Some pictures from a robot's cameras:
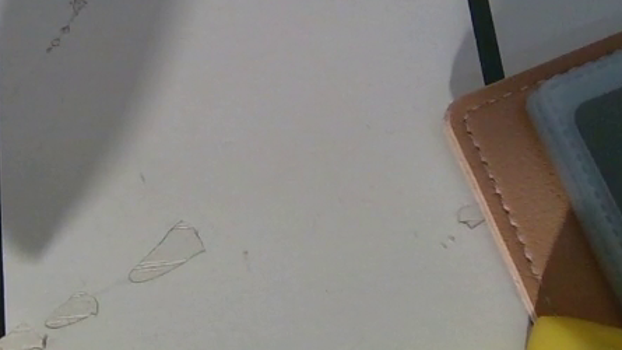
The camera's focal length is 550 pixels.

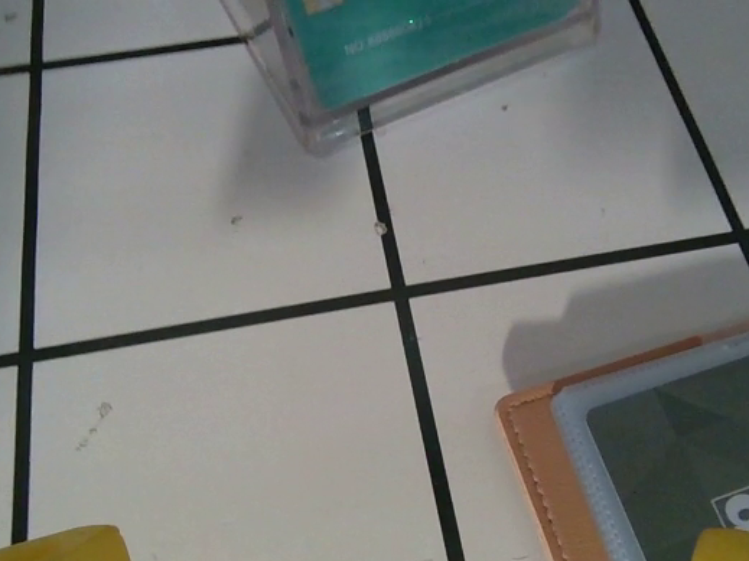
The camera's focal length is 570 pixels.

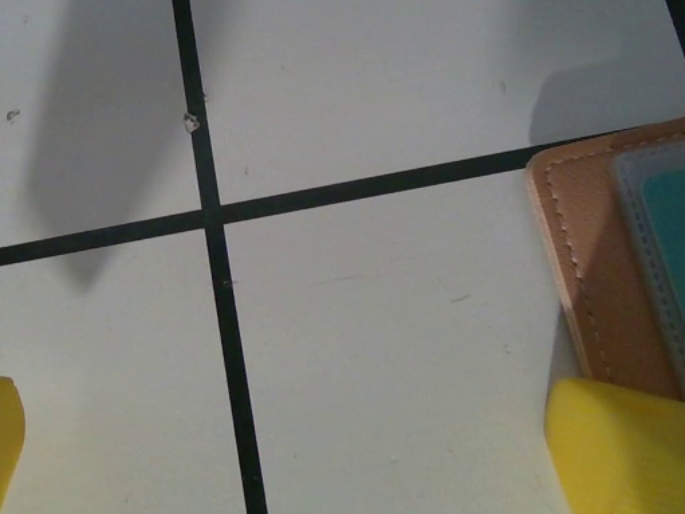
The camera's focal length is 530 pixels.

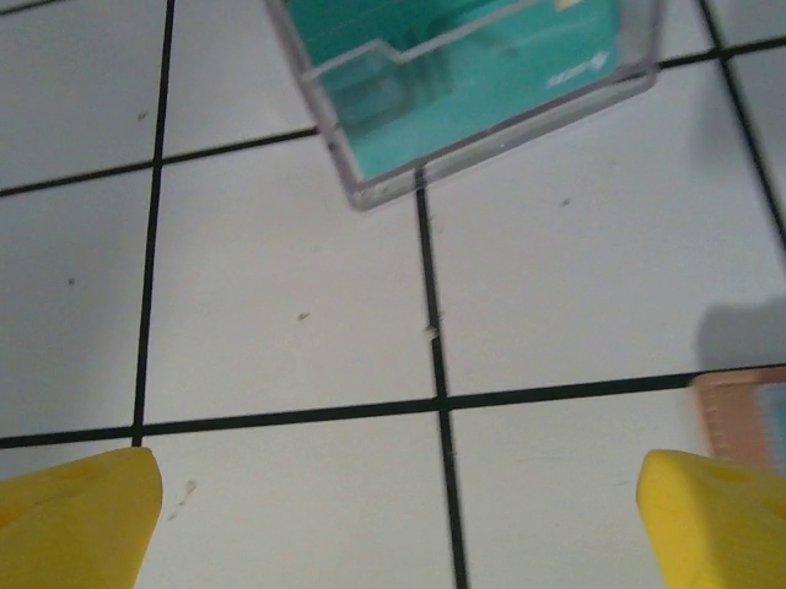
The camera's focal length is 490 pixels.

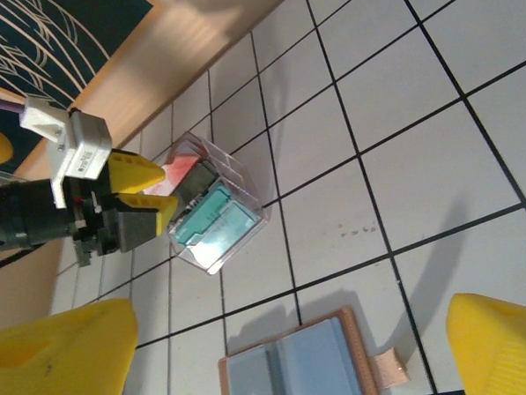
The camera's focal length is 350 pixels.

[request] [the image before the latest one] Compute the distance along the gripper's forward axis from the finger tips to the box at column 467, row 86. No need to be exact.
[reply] ~3 inches
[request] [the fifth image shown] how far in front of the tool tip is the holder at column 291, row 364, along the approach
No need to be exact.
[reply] ~5 inches
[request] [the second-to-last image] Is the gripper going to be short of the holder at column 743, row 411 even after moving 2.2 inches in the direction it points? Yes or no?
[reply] no
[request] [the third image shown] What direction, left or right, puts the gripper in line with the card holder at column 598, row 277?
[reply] right
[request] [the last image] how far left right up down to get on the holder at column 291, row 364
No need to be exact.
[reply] right: 0 inches, down: 8 inches
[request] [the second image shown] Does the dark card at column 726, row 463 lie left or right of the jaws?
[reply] right
